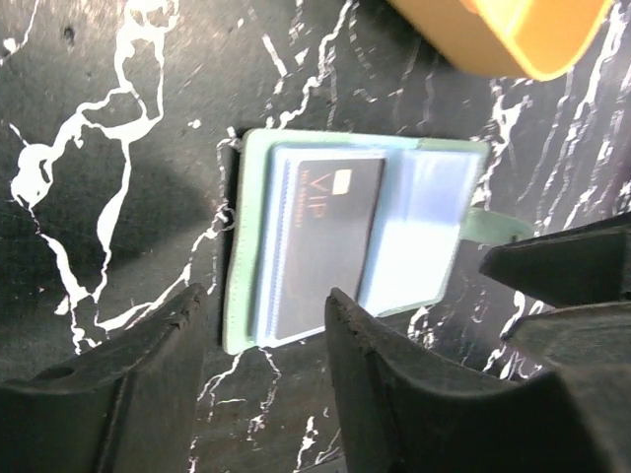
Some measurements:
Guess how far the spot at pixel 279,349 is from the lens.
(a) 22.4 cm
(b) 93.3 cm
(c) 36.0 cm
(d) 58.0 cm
a
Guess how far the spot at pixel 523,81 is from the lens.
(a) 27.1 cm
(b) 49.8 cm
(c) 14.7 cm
a
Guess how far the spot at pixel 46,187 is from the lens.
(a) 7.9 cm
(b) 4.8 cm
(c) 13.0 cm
c
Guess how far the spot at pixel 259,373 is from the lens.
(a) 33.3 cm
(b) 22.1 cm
b
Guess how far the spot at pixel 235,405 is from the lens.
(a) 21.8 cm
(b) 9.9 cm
a
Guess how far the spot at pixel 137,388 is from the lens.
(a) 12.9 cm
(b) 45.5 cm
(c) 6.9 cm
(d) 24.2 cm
c
